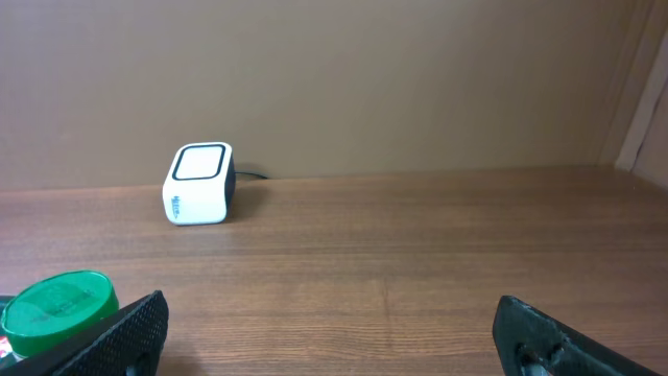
gripper approach distance the green container at x=68, y=301 (mm) = 118
